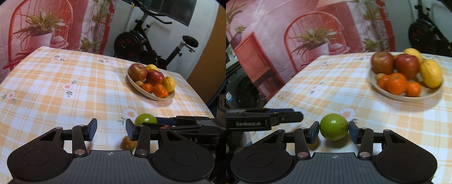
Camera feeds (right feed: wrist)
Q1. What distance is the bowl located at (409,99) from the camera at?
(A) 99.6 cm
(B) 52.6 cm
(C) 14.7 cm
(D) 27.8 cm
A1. C

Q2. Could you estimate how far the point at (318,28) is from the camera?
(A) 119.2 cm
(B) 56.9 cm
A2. B

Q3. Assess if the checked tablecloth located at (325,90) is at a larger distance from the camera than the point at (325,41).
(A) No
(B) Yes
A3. A

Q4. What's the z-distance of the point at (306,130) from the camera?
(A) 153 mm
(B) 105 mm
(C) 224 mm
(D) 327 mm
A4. B

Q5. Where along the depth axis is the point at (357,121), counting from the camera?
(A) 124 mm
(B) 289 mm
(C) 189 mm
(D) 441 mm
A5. C

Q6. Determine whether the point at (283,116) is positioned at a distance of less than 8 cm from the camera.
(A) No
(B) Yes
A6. A

